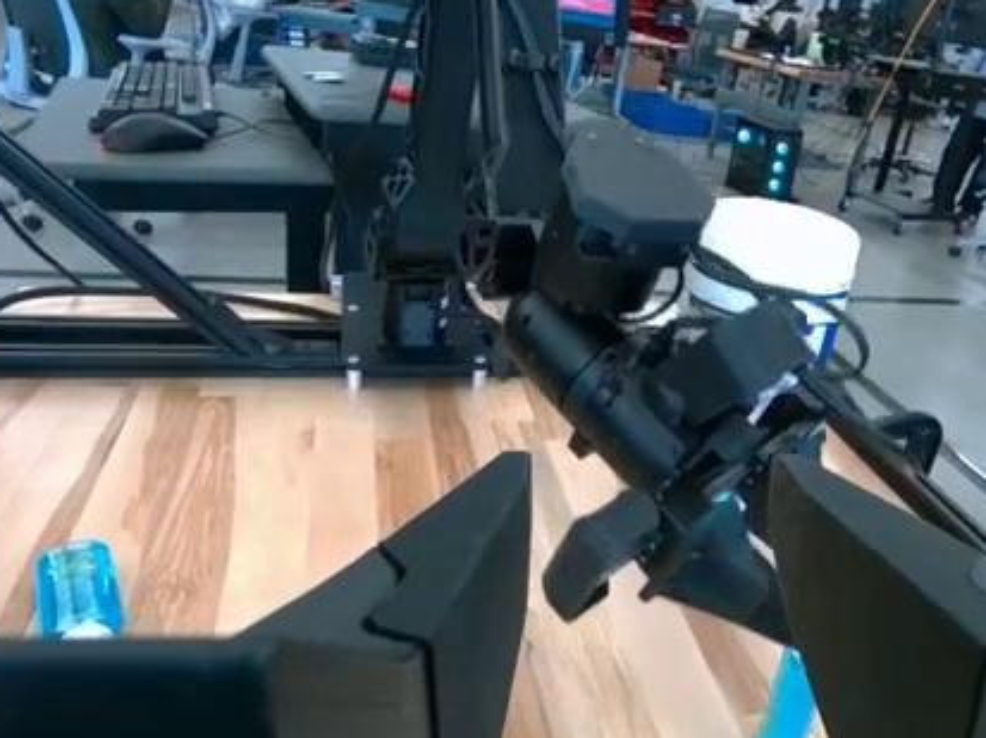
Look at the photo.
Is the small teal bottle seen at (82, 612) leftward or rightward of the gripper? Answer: Left
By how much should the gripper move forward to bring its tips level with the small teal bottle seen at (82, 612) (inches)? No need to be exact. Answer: 9 inches
